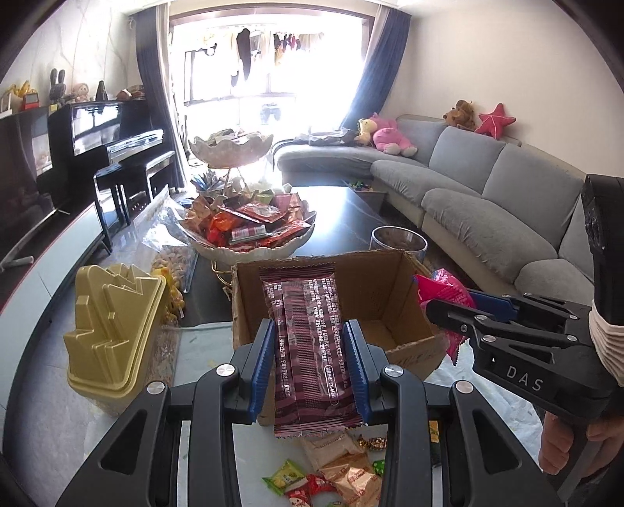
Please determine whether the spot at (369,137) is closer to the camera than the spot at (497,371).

No

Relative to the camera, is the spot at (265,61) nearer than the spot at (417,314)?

No

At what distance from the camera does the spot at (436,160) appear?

168 centimetres

